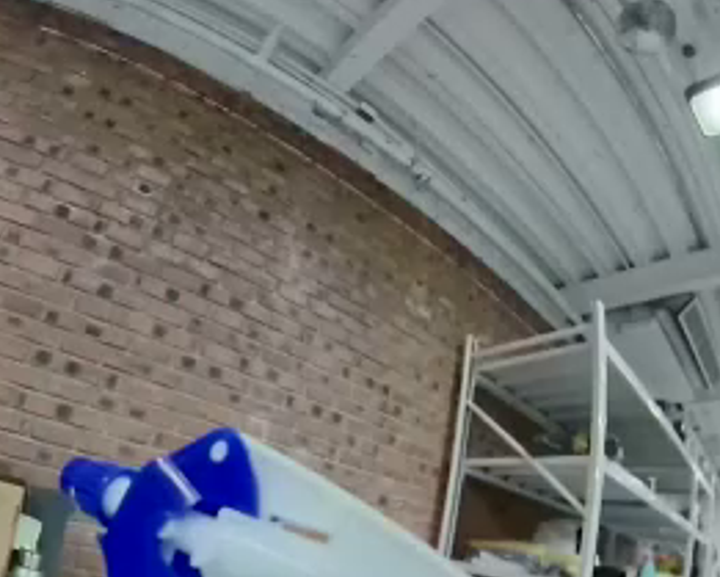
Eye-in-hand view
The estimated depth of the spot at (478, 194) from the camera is 2.294 meters.
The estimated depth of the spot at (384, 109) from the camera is 1.981 meters.
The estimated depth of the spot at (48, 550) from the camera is 0.598 meters.
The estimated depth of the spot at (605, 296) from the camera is 2.461 meters.
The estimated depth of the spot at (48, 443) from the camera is 0.794 meters.
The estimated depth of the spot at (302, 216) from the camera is 1.545 meters.
